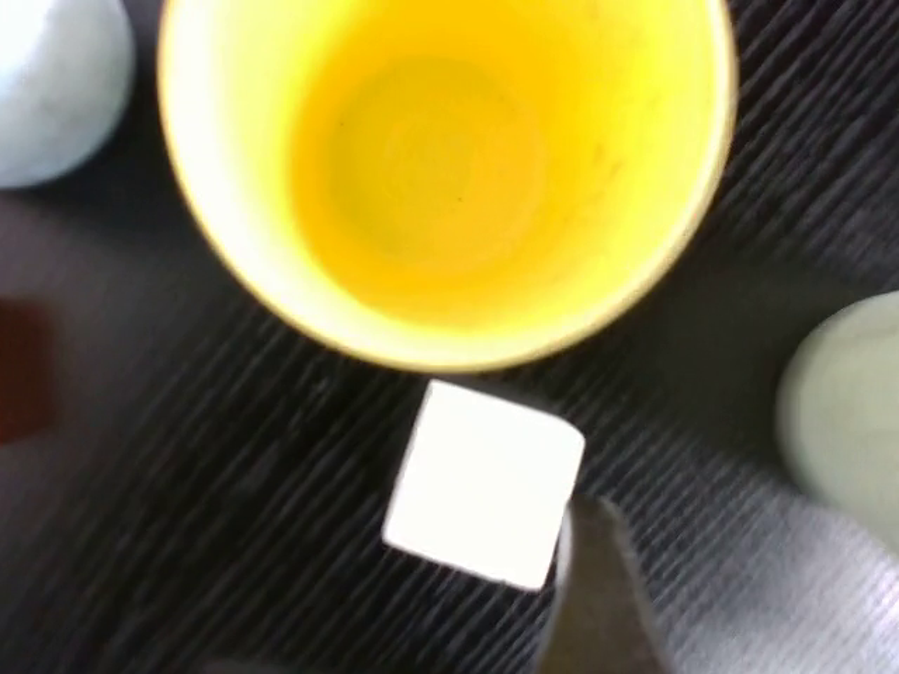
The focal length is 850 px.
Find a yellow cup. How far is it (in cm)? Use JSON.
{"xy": [447, 183], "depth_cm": 19.9}
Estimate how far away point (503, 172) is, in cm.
19.9
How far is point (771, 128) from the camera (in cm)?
20.9
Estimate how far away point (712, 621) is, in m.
0.21
